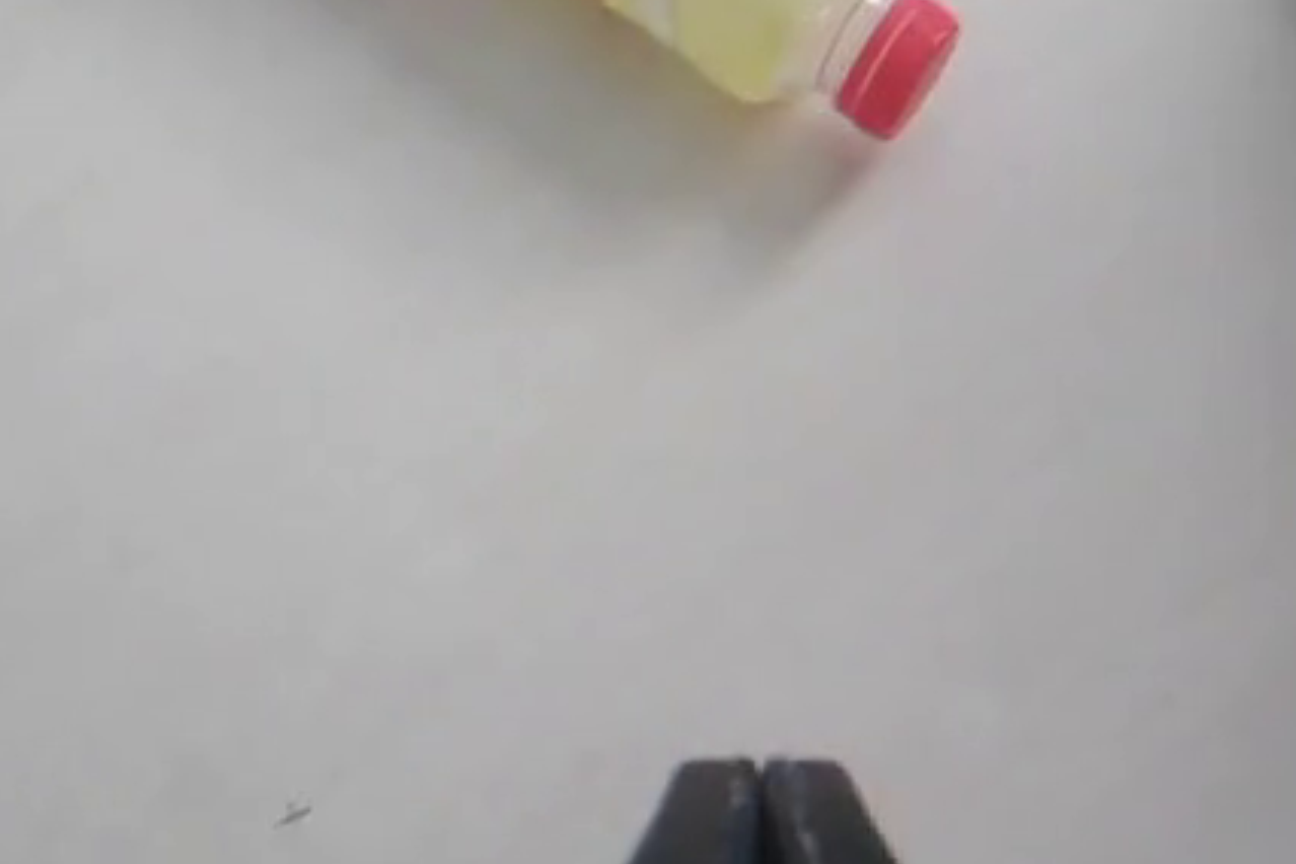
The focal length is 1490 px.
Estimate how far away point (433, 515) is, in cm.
41.9
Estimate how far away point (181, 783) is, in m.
0.401
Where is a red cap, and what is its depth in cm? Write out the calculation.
Location: (895, 71)
Opposite edges: (861, 128), (937, 3)
Span in the image = √((937 - 861)² + (128 - 3)²) = 146 px
Real span ≈ 3.8 cm
Distance = focal length × real span / span in the image = 1490 × 3.8 / 146 = 38.8 cm
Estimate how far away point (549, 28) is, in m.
0.455
